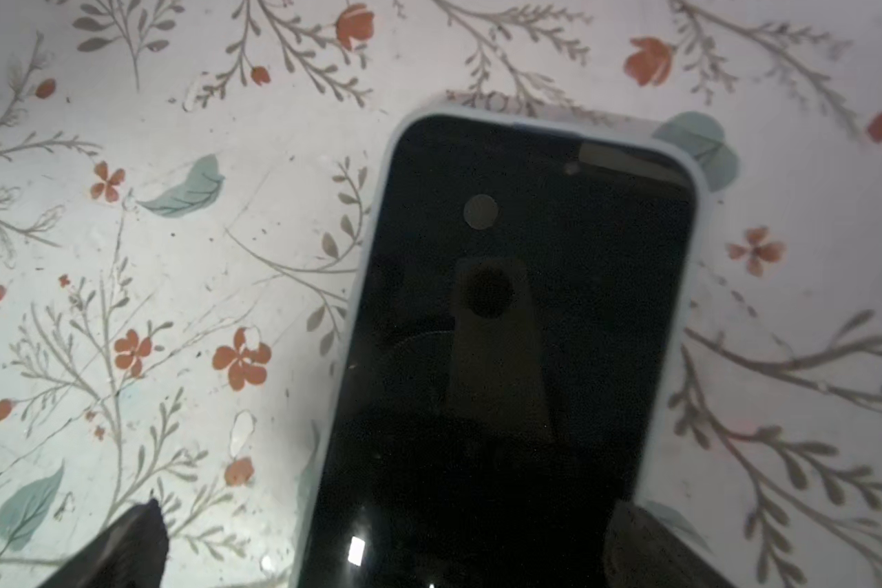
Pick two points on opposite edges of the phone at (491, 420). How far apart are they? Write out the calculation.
Actual size ≈ 7.1 cm
Edge pixels: (339, 387), (640, 452)
Size in pixels = √((640 - 339)² + (452 - 387)²) = 308 px
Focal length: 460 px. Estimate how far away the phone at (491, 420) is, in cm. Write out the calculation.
Distance from the camera = focal length × actual size / size in pixels = 460 × 7.1 / 308 = 10.6 cm
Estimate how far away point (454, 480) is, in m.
0.112
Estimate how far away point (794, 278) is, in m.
0.107
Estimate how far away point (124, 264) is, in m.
0.141
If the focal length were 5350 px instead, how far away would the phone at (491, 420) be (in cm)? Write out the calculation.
Distance from the camera = focal length × actual size / size in pixels = 5350 × 7.1 / 308 = 123.3 cm
